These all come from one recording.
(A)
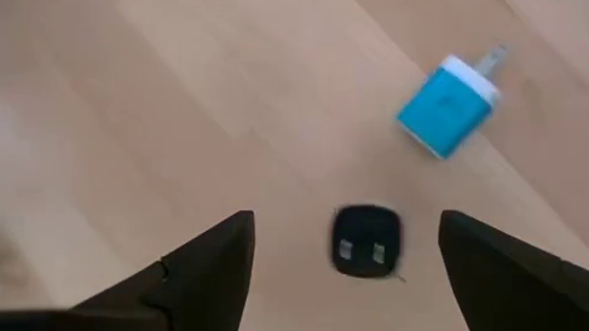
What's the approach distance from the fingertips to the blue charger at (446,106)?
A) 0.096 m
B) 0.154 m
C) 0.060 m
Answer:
C
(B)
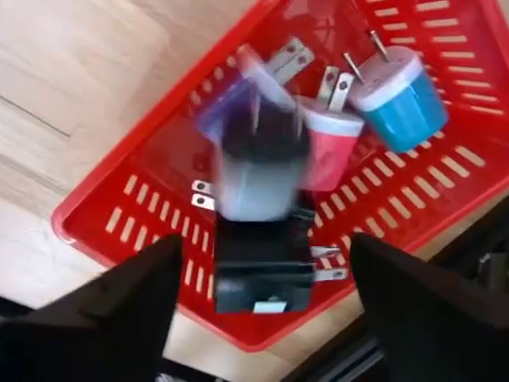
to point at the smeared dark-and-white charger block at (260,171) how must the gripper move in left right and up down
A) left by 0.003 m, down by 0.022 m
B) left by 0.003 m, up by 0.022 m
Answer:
B
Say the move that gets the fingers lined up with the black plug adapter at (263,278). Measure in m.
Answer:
left by 0.002 m, down by 0.015 m
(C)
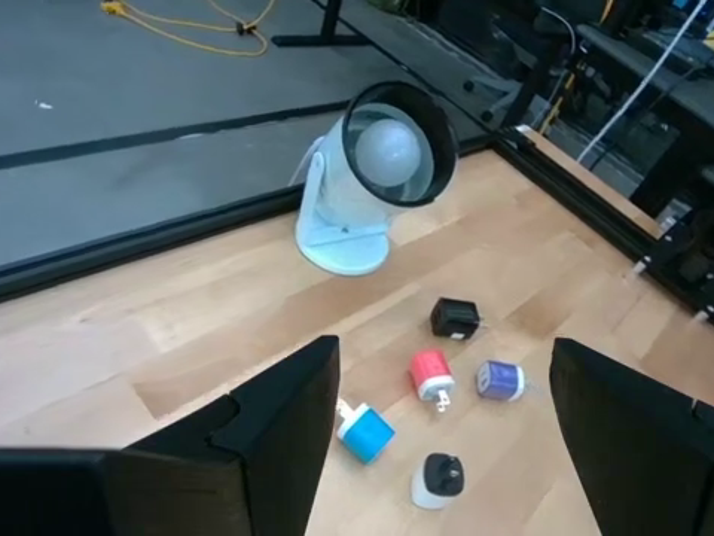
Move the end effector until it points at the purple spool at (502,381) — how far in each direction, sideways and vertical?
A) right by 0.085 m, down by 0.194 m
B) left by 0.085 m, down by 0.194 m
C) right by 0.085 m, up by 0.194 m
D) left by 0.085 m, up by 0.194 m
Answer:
A
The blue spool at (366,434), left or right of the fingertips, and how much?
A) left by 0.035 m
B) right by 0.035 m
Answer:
A
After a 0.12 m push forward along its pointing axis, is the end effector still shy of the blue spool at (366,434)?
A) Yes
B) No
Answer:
A
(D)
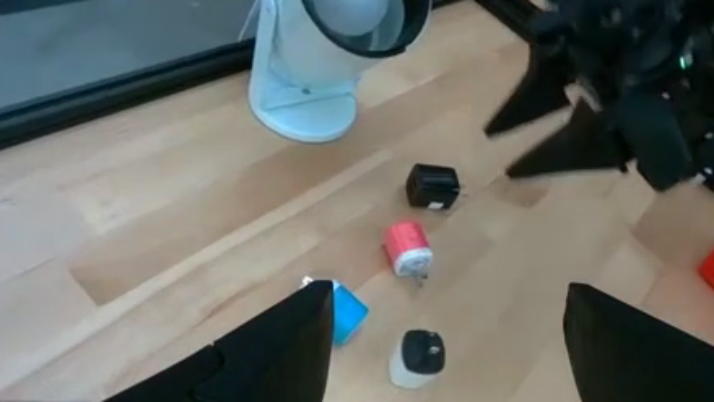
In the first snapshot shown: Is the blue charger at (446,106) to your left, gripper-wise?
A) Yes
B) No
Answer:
B
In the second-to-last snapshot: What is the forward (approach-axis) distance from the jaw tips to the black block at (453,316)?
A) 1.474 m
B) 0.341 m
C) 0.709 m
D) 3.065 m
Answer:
B
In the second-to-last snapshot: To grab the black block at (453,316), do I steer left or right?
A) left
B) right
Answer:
B
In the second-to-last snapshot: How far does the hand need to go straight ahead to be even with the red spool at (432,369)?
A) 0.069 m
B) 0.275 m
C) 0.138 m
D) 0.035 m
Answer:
B
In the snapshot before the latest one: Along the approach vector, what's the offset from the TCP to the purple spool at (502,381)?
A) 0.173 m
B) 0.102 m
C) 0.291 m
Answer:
C
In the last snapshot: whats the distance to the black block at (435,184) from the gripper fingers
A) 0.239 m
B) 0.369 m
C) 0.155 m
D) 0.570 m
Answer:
B
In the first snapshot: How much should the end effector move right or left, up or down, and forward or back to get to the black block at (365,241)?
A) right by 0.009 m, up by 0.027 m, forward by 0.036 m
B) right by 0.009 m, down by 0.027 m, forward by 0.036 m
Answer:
B
